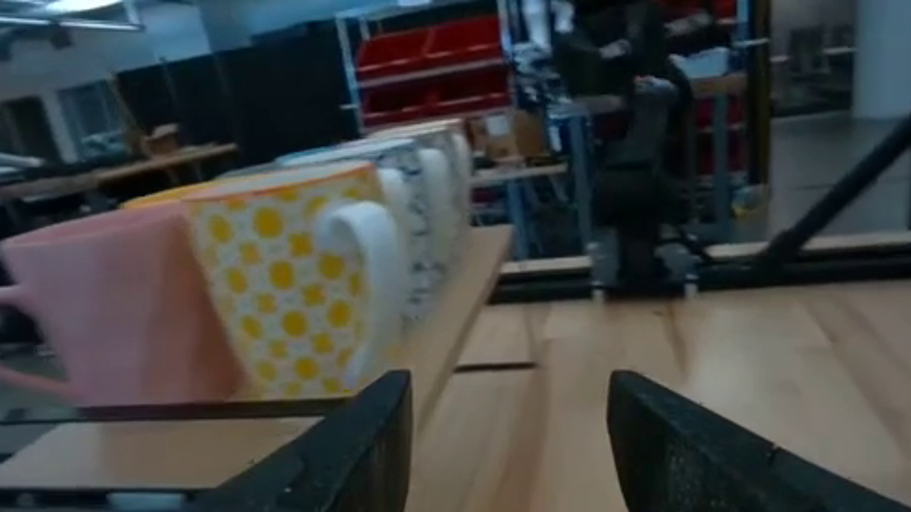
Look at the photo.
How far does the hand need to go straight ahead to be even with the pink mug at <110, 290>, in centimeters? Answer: 14.8
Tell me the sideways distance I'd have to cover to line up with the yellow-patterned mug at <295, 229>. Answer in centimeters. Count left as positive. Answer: 7.7
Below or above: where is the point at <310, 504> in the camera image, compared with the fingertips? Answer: below
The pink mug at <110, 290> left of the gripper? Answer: yep
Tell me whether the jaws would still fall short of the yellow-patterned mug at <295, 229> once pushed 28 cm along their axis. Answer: nope
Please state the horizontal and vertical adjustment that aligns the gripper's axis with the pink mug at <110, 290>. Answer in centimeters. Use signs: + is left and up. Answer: (16.5, -3.0)
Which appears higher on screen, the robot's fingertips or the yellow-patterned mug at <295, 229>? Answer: the yellow-patterned mug at <295, 229>
